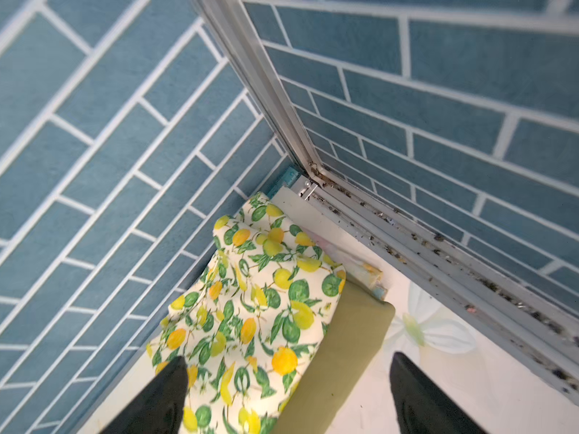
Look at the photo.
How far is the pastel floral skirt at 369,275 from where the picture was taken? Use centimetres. 27.0 cm.
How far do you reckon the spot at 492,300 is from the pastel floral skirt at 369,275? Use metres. 0.135 m.
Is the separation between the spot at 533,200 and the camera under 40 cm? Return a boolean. True
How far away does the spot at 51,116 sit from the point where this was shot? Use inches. 8.6 in.
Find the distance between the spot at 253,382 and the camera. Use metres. 0.219 m.
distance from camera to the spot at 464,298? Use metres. 0.263 m.
